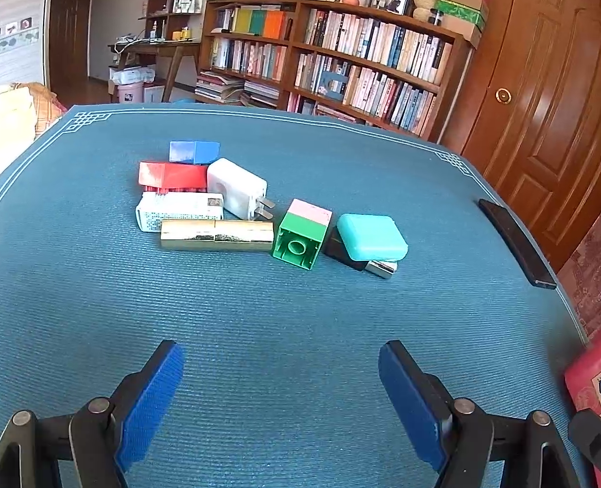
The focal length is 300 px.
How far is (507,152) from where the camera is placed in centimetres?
106.7

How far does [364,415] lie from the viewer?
0.492 feet

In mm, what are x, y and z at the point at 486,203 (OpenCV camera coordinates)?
(284, -66, 390)

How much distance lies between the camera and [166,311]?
0.169m

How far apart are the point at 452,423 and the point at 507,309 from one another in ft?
0.816

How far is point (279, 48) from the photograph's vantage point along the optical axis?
1.411m

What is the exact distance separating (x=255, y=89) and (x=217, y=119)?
1396mm

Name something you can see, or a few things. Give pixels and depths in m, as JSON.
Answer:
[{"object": "blue tabletop", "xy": [284, 329], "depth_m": 0.182}]

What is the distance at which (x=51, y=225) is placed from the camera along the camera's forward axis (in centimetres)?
19.2

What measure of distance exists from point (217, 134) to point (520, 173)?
1.326 meters

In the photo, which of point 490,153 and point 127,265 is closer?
point 127,265

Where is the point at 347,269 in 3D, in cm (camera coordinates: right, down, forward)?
(3.7, 2.0, 23.4)

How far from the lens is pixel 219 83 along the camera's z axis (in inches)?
66.07

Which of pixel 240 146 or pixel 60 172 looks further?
pixel 240 146

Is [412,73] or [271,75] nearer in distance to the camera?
[412,73]

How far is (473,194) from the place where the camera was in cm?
43.0

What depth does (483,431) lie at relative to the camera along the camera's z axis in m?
0.056

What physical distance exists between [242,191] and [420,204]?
0.751 feet
